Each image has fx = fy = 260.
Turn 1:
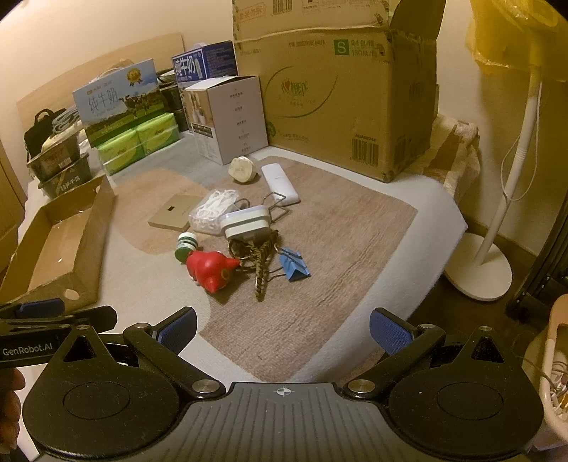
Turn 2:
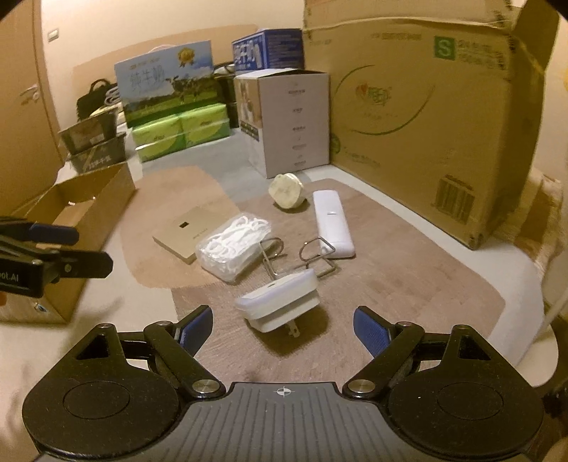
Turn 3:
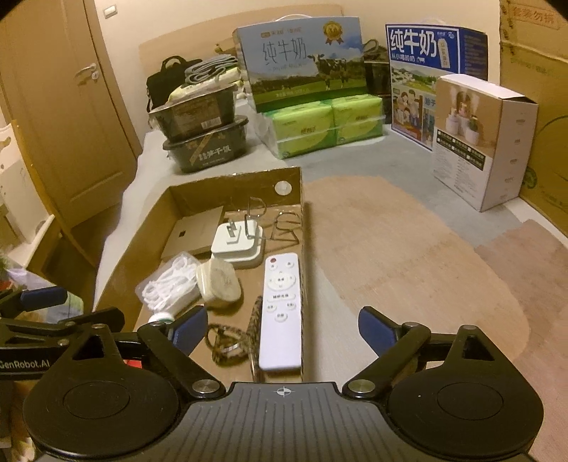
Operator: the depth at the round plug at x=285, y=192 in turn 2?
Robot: Maybe 36.7 centimeters.
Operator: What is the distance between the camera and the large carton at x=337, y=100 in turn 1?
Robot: 40.9 centimeters from the camera.
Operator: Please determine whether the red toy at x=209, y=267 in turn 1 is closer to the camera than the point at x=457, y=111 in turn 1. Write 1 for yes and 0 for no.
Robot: 1
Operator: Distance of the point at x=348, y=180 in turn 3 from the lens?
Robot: I'd estimate 43.8 centimeters.
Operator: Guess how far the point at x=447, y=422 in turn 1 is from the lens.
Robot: Maybe 3.9 centimeters.
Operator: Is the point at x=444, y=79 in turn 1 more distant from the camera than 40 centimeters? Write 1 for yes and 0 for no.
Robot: 1
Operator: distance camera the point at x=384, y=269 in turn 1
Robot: Its depth is about 30.9 centimeters.
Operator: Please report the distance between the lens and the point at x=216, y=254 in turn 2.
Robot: Maybe 27.4 centimeters.
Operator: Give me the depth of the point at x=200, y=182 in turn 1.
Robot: About 52.2 centimeters from the camera.
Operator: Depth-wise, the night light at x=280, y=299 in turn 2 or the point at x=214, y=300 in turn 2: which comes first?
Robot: The night light at x=280, y=299 in turn 2 is nearer.
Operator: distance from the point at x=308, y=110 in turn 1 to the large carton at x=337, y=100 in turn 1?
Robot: About 7.7 centimeters, straight-line.
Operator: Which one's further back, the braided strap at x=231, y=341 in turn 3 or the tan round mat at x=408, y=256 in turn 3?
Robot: The tan round mat lies farther out.
